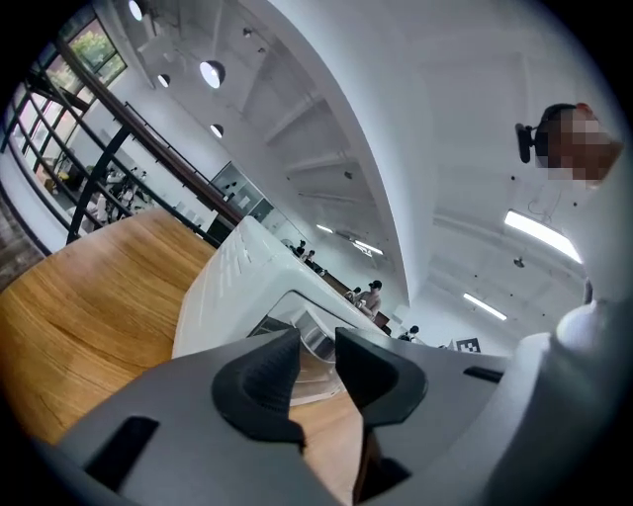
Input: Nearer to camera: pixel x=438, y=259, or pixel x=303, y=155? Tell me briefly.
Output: Pixel x=438, y=259 is closest.
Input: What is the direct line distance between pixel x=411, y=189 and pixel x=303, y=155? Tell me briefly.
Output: The distance is about 11.2 feet.
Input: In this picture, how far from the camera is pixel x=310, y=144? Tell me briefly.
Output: The camera is 10.9 feet from pixel x=310, y=144.
